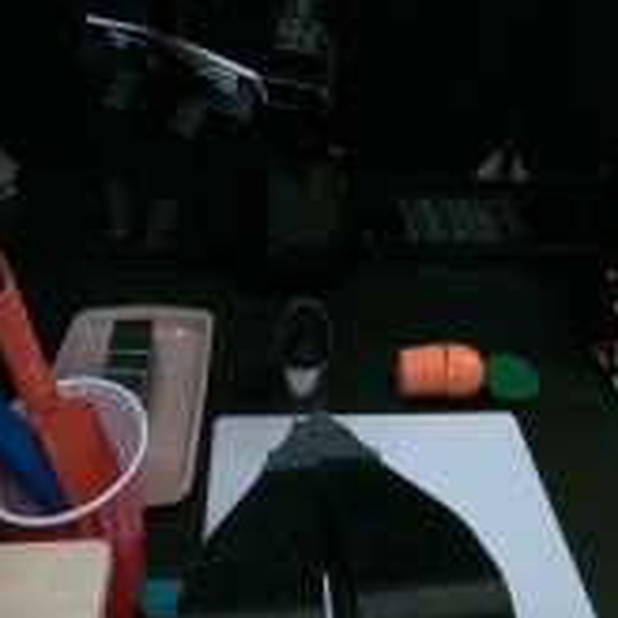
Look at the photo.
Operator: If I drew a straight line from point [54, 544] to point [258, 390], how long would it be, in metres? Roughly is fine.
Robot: 0.28 metres
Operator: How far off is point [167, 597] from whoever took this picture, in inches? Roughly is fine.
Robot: 15 inches
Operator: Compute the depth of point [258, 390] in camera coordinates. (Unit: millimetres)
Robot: 545 millimetres
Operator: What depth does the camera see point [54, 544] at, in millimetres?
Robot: 279 millimetres
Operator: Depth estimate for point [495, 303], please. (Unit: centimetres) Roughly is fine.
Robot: 65 centimetres
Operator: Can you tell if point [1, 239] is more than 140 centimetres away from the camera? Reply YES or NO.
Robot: NO
